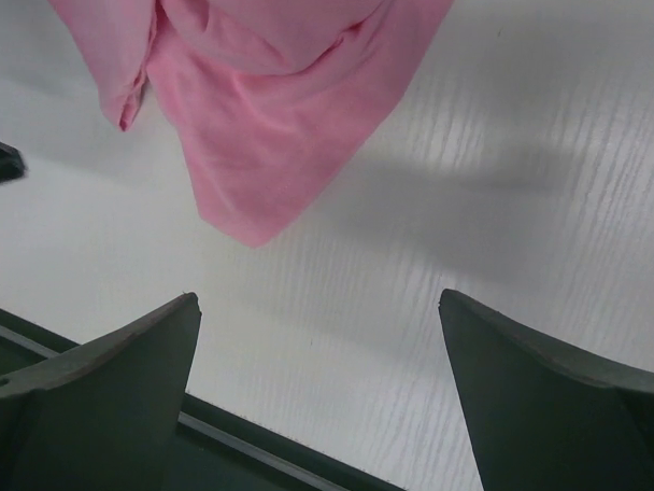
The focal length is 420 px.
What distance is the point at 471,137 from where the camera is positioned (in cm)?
17.4

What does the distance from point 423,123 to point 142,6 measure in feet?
0.519

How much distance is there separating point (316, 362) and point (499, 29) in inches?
6.99

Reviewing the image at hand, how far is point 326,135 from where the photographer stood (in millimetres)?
196

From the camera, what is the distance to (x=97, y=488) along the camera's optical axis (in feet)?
0.268

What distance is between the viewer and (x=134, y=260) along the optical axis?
0.263 meters

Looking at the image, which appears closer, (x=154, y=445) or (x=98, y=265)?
(x=154, y=445)

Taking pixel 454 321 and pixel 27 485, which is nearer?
pixel 27 485

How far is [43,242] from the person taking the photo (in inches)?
11.57

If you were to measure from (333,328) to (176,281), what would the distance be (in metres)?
0.103

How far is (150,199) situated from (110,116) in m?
0.052

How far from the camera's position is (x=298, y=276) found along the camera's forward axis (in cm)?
22.1

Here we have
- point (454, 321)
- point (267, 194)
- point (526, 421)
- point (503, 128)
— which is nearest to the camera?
point (526, 421)

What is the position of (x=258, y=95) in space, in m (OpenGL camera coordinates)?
(-0.033, 0.072, -0.202)

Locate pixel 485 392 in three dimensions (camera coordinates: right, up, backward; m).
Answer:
(0.042, -0.039, -0.109)

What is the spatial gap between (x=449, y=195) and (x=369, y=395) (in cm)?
11.4

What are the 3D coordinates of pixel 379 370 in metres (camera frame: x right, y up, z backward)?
(0.027, -0.065, -0.217)

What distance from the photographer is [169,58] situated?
21.7cm

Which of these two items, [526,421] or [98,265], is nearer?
[526,421]

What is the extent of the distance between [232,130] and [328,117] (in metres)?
0.052

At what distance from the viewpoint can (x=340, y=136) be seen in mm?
194

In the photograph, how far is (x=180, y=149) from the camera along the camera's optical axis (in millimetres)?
230

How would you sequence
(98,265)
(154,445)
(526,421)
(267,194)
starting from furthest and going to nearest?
1. (98,265)
2. (267,194)
3. (154,445)
4. (526,421)
